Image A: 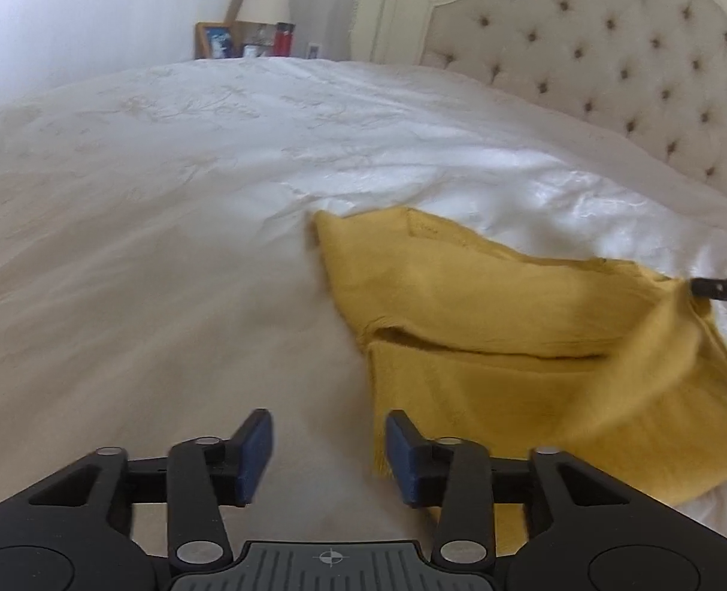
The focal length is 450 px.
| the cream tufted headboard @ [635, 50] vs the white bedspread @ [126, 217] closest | the white bedspread |
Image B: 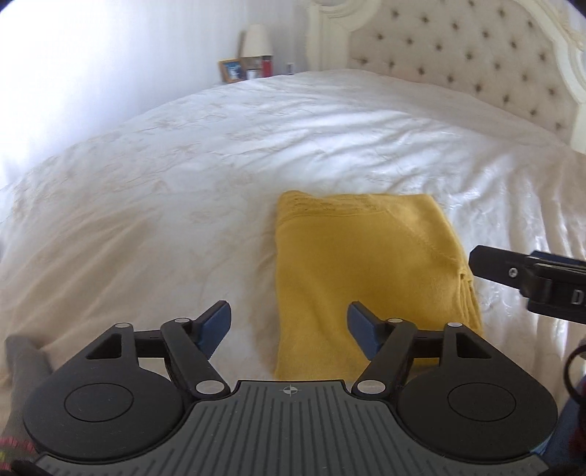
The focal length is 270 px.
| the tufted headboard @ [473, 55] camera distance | 82.8 cm |
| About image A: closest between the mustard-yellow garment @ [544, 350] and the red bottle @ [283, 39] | the mustard-yellow garment |
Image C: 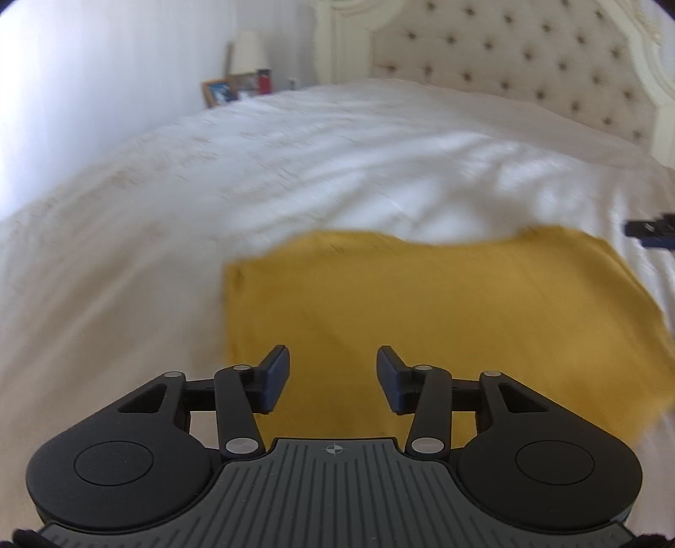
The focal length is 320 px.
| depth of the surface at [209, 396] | 8.9 cm |
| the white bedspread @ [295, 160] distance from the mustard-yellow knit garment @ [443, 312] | 30.2 cm |
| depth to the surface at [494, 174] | 40.6 cm |
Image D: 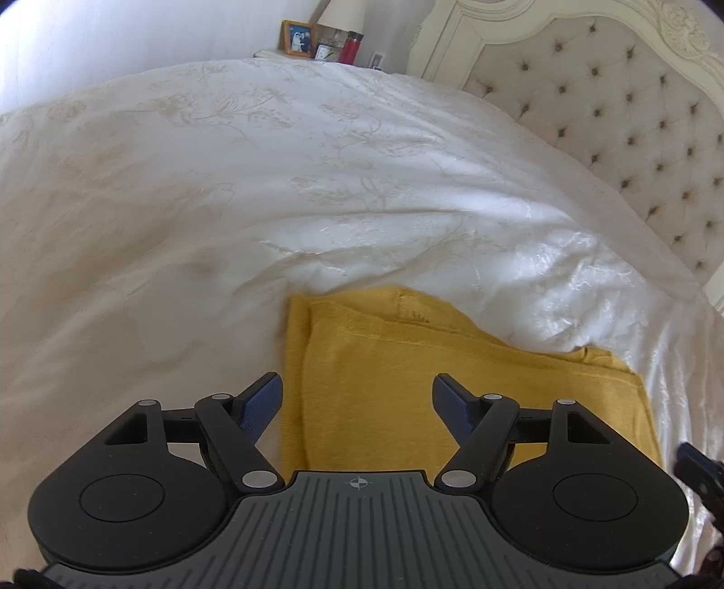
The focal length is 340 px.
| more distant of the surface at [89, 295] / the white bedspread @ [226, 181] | the white bedspread @ [226, 181] |
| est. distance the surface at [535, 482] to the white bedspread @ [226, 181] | 29.8 cm |
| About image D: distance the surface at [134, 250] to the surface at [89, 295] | 4.7 cm |
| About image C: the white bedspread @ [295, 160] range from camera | 40.7 cm |
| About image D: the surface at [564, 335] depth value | 31.7 cm |
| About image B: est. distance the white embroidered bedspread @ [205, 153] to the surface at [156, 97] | 114.0 cm |
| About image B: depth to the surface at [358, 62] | 121.4 cm |
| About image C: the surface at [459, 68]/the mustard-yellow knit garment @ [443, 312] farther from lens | the surface at [459, 68] |
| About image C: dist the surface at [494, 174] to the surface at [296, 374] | 41.1 cm |
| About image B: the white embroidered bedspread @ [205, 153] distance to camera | 47.8 cm |
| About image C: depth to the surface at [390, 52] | 103.1 cm |
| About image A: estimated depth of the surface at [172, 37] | 126.4 cm |
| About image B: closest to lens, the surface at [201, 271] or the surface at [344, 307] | the surface at [344, 307] |
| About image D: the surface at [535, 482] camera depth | 5.4 cm |
